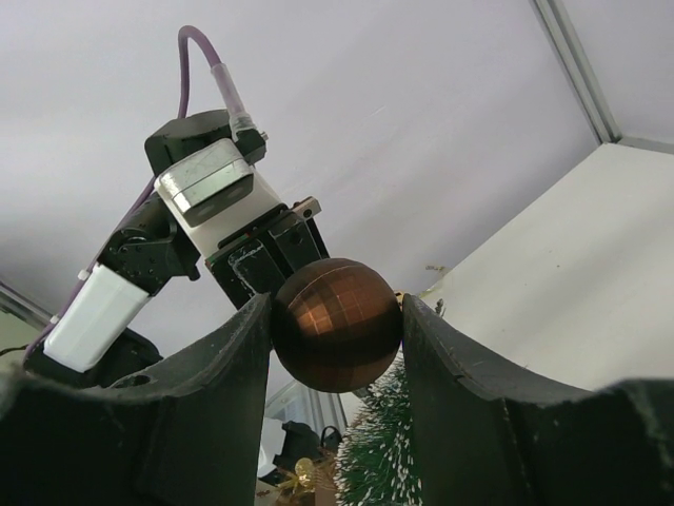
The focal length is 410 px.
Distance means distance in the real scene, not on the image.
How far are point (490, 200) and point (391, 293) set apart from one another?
761 millimetres

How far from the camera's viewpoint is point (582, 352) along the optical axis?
537 mm

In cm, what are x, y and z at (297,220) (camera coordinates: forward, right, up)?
(24.7, -2.7, 2.1)

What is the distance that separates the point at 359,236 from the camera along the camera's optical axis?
2.690ft

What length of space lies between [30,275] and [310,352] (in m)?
0.82

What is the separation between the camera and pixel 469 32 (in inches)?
27.63

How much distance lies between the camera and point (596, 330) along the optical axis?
545mm

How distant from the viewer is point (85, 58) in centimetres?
61.7

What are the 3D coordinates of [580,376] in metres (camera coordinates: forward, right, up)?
(0.517, 0.303, -0.153)

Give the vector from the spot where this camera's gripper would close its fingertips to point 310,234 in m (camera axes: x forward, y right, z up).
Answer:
(0.106, -0.018, 0.030)

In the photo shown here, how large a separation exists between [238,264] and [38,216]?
0.65m

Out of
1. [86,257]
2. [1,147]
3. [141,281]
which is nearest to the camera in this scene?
[141,281]

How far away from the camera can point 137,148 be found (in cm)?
68.1

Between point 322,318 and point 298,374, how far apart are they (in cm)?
2.2

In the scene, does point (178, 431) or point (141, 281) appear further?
point (141, 281)

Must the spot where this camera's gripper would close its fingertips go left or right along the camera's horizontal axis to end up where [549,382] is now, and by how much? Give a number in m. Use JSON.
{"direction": "right", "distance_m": 0.038}

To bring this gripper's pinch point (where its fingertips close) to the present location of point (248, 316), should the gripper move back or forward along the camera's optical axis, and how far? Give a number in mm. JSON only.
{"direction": "back", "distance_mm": 33}

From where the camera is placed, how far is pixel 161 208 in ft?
1.10

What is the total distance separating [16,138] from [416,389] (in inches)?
31.02

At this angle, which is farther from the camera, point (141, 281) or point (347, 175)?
point (347, 175)

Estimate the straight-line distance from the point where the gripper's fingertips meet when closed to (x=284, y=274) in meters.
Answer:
0.11

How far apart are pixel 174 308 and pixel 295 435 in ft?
1.28

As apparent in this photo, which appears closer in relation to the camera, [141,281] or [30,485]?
[30,485]

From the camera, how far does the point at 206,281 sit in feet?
2.66

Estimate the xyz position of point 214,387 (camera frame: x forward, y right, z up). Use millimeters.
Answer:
(74, -23, -24)

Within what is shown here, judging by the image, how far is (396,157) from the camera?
30.26 inches

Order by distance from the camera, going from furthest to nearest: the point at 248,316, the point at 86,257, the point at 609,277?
1. the point at 86,257
2. the point at 609,277
3. the point at 248,316
